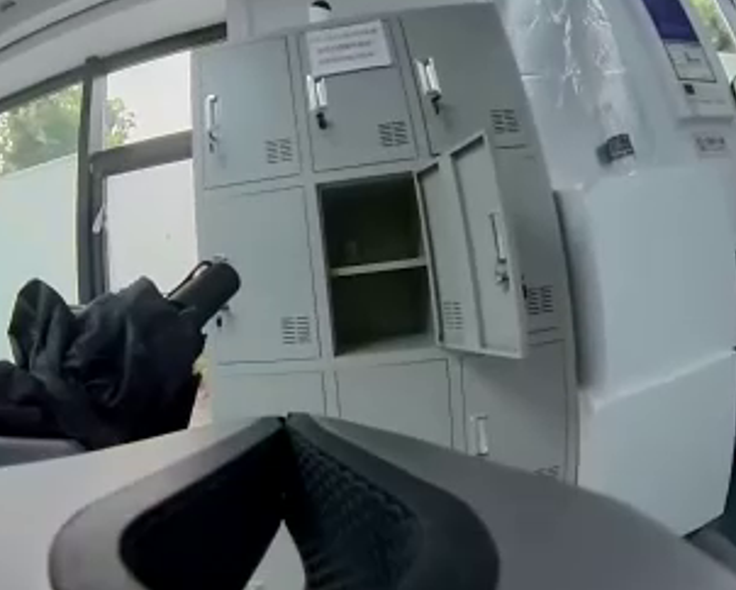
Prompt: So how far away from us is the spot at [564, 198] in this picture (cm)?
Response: 86.3 cm

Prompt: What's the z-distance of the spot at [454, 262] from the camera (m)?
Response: 0.796 m

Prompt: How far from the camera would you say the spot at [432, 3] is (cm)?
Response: 126.9 cm

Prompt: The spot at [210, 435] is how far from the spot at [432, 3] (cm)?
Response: 173.7 cm

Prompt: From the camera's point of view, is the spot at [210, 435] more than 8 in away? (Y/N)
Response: N

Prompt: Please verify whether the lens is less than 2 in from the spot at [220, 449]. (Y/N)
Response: N

